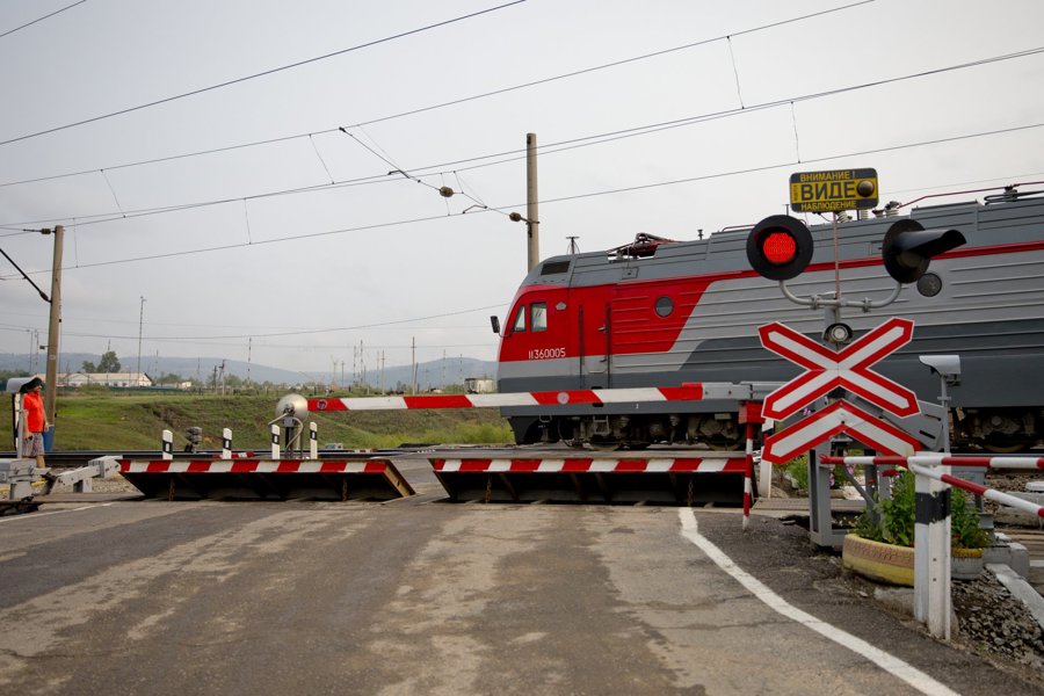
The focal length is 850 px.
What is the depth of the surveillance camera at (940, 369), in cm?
688.7
